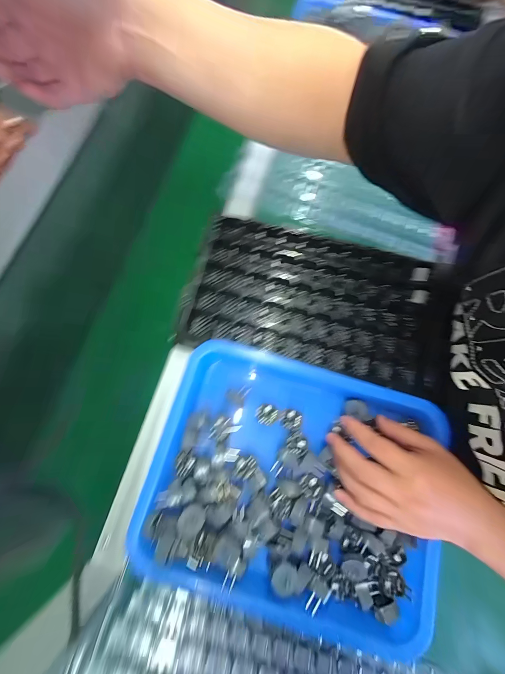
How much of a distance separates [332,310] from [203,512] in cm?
30.3

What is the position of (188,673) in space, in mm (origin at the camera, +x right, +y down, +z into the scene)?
(-46, 240, 181)

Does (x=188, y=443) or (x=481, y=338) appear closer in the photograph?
(x=481, y=338)

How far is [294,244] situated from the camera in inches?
15.01

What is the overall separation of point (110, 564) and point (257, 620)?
0.18 meters

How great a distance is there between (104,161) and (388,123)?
0.47 m

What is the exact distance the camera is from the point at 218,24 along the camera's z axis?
0.741ft

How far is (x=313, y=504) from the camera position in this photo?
29.9cm

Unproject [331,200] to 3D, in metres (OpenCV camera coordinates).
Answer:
(0.129, -0.223, 0.416)

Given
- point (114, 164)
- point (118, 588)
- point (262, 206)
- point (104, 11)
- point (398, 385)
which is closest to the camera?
point (104, 11)

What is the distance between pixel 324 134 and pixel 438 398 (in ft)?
1.11

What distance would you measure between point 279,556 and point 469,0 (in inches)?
39.89

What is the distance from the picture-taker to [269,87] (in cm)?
24.4

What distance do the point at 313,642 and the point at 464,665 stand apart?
4.679 ft

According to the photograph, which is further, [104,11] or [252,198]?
[252,198]

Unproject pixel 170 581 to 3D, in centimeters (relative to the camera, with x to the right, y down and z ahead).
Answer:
(-8.5, 25.4, 26.4)

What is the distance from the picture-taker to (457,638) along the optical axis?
3.401 feet

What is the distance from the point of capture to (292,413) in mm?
331

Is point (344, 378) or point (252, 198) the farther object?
point (252, 198)

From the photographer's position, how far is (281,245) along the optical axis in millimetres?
379

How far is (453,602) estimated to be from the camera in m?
1.15

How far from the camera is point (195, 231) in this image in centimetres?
43.5

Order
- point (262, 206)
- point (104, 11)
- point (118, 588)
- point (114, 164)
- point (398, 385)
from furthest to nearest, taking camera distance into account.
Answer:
1. point (114, 164)
2. point (262, 206)
3. point (398, 385)
4. point (118, 588)
5. point (104, 11)
